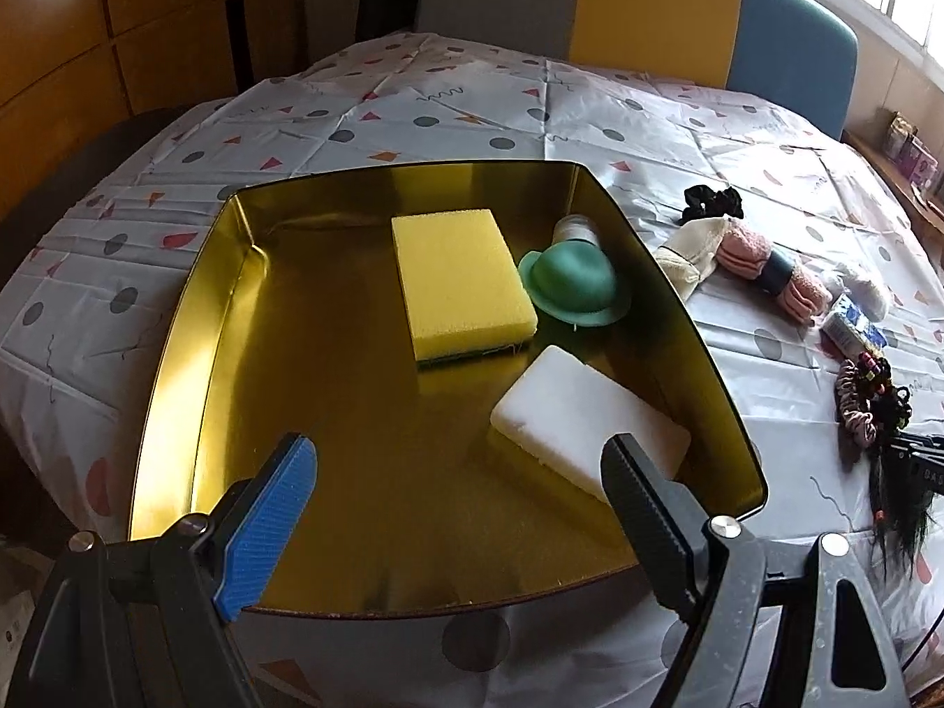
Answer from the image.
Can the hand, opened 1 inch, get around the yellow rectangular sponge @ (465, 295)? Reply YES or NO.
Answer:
NO
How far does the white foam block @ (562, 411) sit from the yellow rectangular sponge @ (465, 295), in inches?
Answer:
approx. 3 inches
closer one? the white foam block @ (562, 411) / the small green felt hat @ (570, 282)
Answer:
the white foam block
